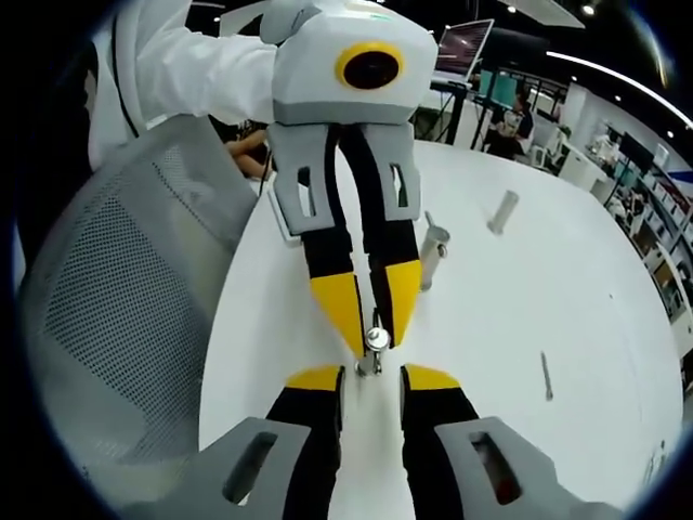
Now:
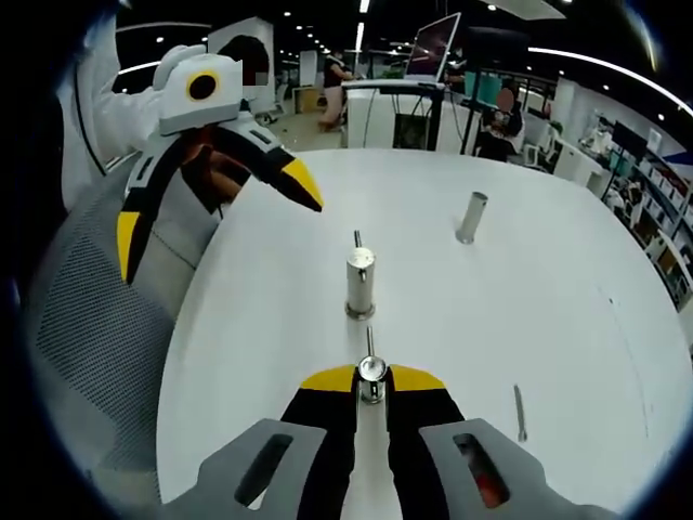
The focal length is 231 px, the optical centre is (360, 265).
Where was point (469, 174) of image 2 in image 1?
[492, 172]
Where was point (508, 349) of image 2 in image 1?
[535, 324]
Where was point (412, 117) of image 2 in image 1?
[429, 110]
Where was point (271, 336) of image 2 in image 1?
hidden
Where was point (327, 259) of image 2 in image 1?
hidden
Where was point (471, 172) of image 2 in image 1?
[494, 170]
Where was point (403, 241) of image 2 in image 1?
[445, 226]
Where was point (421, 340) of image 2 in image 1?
[471, 311]
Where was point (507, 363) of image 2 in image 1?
[535, 335]
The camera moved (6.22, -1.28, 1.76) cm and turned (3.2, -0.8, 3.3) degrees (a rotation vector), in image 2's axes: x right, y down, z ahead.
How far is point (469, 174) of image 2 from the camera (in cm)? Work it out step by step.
Same point in image 1: (492, 172)
Lens distortion: too large to triangulate
Estimated depth ≈ 42.4 cm
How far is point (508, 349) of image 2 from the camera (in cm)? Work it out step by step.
Same point in image 1: (535, 324)
Lens distortion: too large to triangulate
Estimated depth ≈ 16.8 cm
